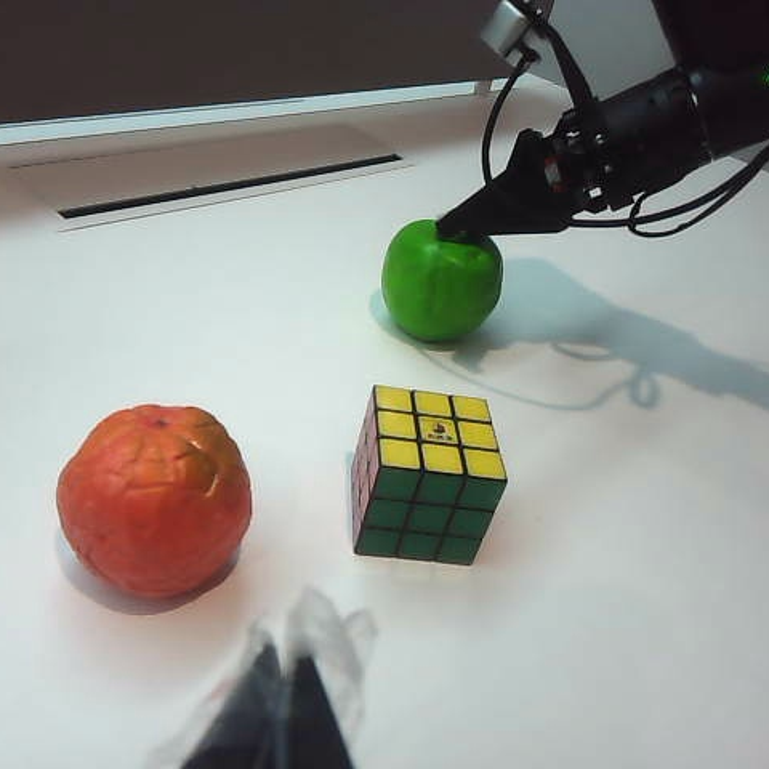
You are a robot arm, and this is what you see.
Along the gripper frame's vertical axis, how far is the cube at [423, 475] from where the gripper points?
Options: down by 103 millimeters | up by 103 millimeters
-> down by 103 millimeters
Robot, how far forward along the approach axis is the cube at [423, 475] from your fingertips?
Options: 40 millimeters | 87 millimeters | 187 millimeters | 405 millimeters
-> 187 millimeters
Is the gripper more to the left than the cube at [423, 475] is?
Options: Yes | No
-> Yes
